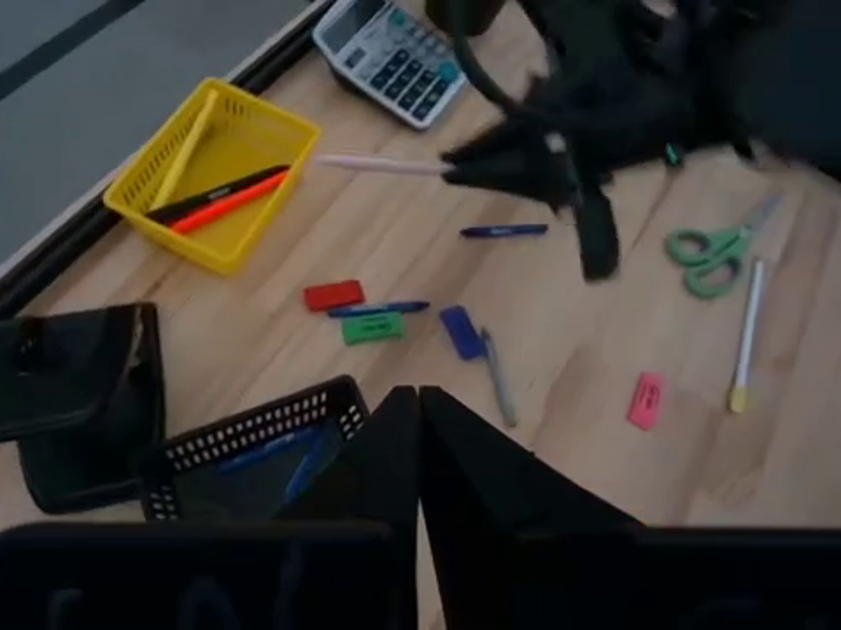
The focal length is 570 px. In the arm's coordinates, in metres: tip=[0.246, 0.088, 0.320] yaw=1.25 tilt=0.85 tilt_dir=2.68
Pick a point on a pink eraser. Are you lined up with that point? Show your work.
Pink eraser: at (647, 392)
Where the gripper would land if lowered vertically: (317, 564)
Gap right in the image ≈ 0.279 m
Gap up in the image ≈ 0.140 m
Image right, in the arm's axes = (cos(yaw), sin(yaw)) = (cos(1.25), sin(1.25)) = (0.315, 0.949)
Image up, in the arm's axes = (-sin(yaw), cos(yaw)) = (-0.949, 0.315)
Move = gap right * image right + gap up * image up = 0.279 * (0.315, 0.949) + 0.140 * (-0.949, 0.315) = (-0.045, 0.309) m
New position = tip + move = (0.246, 0.088) + (-0.045, 0.309) = (0.201, 0.397) m
Length of the move = sqrt((-0.045)^2 + 0.309^2) = 0.312 m
Lined up (within 0.02 m)? 0.312 >= 0.02, so no
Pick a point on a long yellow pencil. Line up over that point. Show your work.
Long yellow pencil: at (169, 186)
Where the gripper would land if lowered vertically: (317, 564)
Gap right in the image ≈ -0.140 m
Gap up in the image ≈ 0.288 m
Image right, in the arm's axes = (cos(yaw), sin(yaw)) = (cos(1.25), sin(1.25)) = (0.315, 0.949)
Image up, in the arm's axes = (-sin(yaw), cos(yaw)) = (-0.949, 0.315)
Move = gap right * image right + gap up * image up = -0.140 * (0.315, 0.949) + 0.288 * (-0.949, 0.315) = (-0.317, -0.042) m
New position = tip + move = (0.246, 0.088) + (-0.317, -0.042) = (-0.071, 0.046) m
Length of the move = sqrt((-0.317)^2 + (-0.042)^2) = 0.320 m
Lined up to begin with (within 0.02 m)? 0.320 >= 0.02, so no
